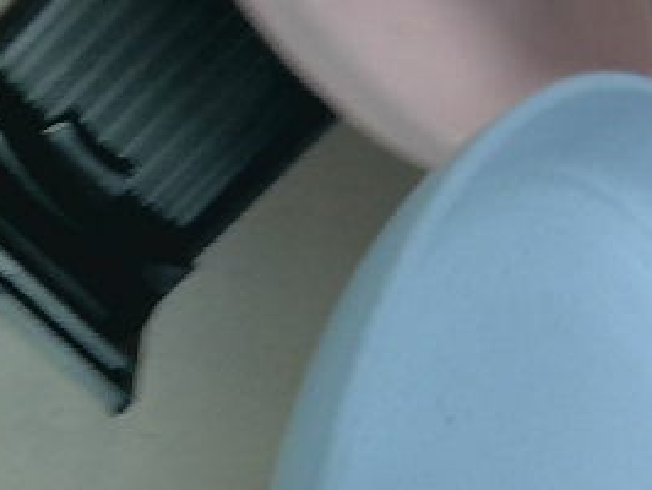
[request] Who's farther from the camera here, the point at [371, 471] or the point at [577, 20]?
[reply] point at [577, 20]
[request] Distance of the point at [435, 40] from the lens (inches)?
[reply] 14.1
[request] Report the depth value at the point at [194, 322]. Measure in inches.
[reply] 17.2
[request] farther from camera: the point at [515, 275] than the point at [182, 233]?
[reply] Nope
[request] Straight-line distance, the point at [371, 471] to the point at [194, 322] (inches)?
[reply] 10.0
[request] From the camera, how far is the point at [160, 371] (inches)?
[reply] 17.3
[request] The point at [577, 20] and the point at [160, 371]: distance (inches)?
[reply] 7.8
